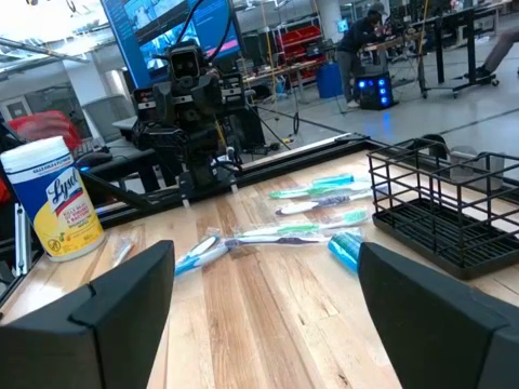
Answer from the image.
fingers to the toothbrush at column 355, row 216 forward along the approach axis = 37 cm
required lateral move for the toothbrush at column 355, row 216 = Right
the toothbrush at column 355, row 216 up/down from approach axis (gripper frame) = Down: 15 cm
